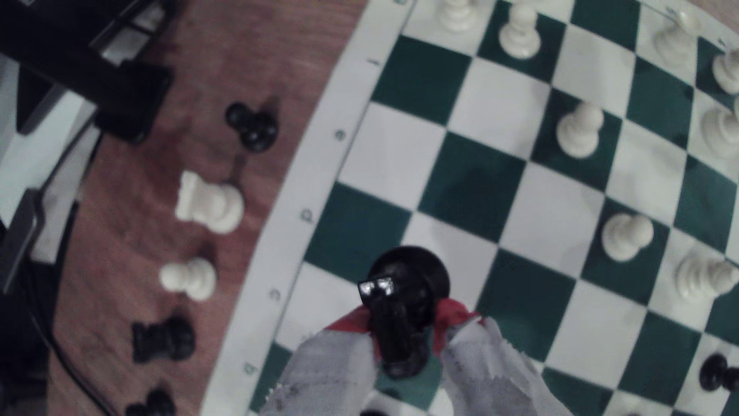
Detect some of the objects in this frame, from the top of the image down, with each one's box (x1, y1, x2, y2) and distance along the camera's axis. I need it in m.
green white chessboard: [202, 0, 739, 416]; 0.190 m
white chess pawn: [499, 3, 541, 59]; 0.193 m
white chess pawn: [655, 10, 702, 66]; 0.175 m
white chess pawn: [701, 97, 739, 158]; 0.167 m
white chess pawn: [556, 102, 604, 159]; 0.181 m
black chess pawn: [226, 102, 279, 153]; 0.209 m
white chess pawn: [176, 170, 244, 234]; 0.198 m
white chess pawn: [602, 213, 654, 262]; 0.170 m
white chess pawn: [675, 255, 739, 302]; 0.161 m
white chess pawn: [159, 258, 217, 301]; 0.201 m
black chess pawn: [132, 317, 195, 364]; 0.196 m
black chess pawn: [699, 354, 739, 392]; 0.151 m

